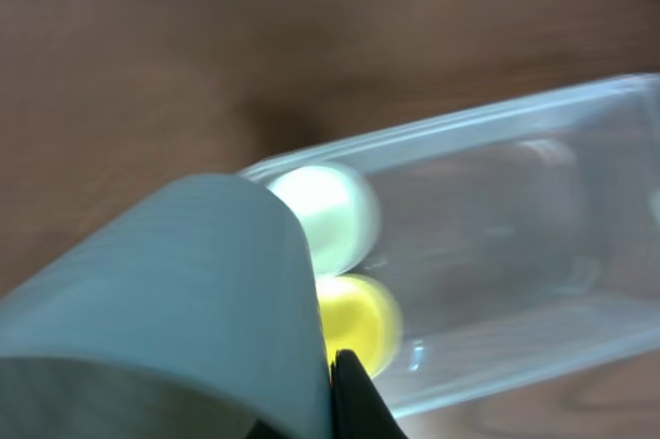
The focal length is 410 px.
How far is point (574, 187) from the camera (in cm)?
38.1
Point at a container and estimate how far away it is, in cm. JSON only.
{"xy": [541, 256], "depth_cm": 37.7}
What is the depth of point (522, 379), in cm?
37.3
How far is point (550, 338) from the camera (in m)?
0.376
